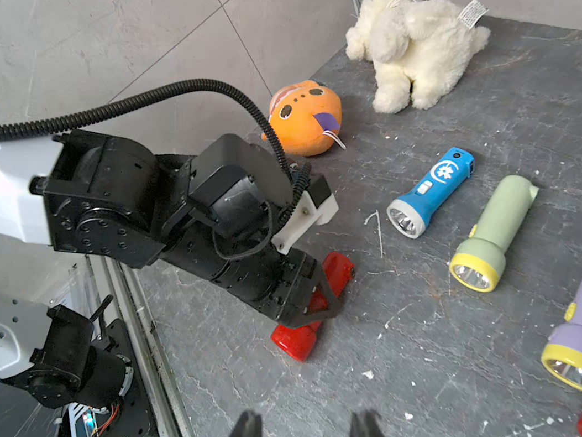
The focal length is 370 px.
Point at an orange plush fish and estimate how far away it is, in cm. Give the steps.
Position in the image: (304, 104)
Endpoints: (298, 83), (314, 155)
Span in pixels = √((314 − 298)² + (155 − 83)²) = 74 px
Physical span ≈ 10.5 cm
Distance = focal length × physical span ÷ span in pixels = 370 × 10.5 ÷ 74 = 52.5 cm
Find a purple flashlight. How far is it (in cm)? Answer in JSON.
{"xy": [581, 358], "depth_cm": 28.1}
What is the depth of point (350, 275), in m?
0.439
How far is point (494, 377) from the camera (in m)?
0.332
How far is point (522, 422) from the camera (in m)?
0.308
